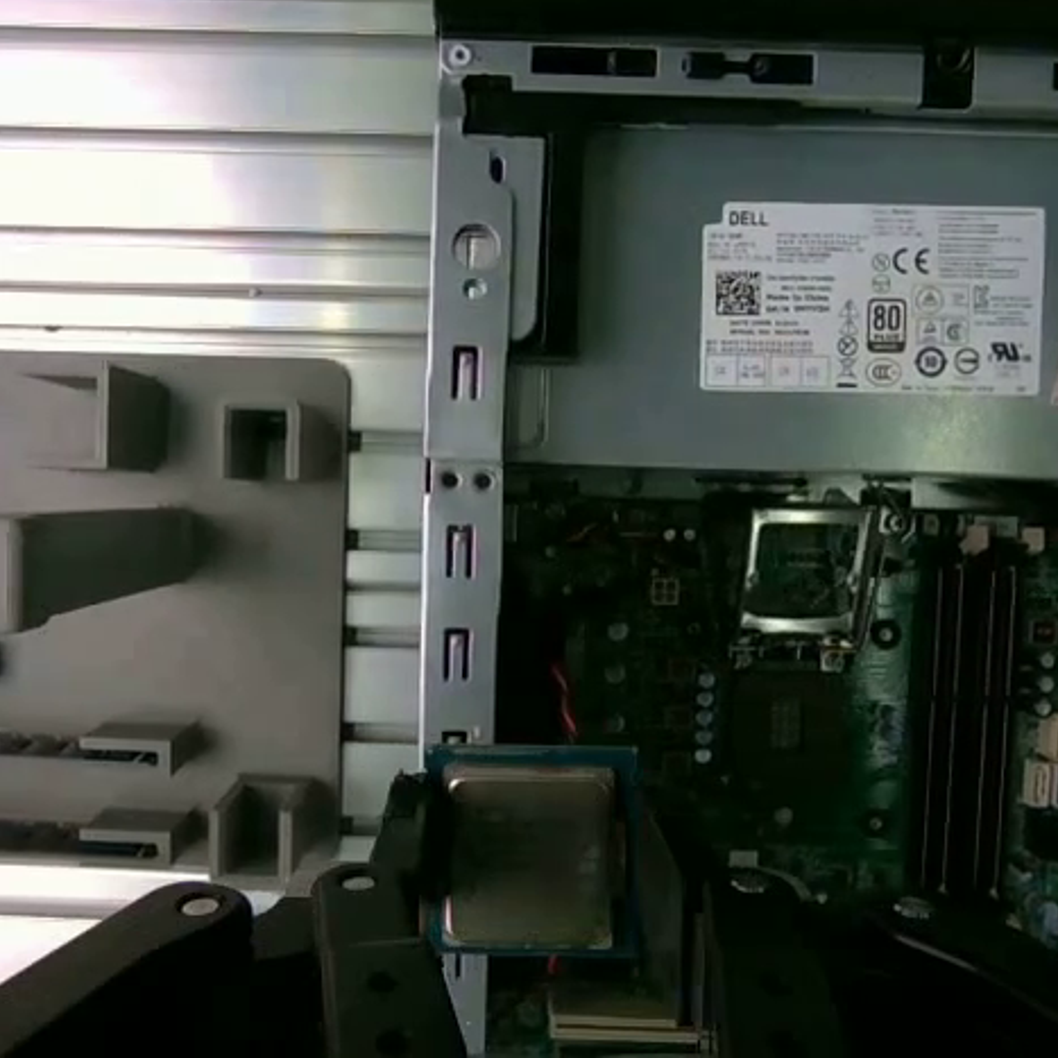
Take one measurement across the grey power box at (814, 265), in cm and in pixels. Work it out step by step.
Real size: about 7.8 cm
Edge pixels: (809, 471), (818, 122)
Size in the image = sqrt((818 - 809)^2 + (471 - 122)^2) = 349 px
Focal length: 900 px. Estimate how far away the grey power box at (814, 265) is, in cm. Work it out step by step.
Distance from the camera = focal length * real size / size in the image = 900 * 7.8 / 349 = 20.1 cm
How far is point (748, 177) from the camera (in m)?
0.202
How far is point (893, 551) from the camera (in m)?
0.348
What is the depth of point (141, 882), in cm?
37.0
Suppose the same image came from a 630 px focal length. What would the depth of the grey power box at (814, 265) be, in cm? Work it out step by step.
Distance from the camera = focal length * real size / size in the image = 630 * 7.8 / 349 = 14.1 cm
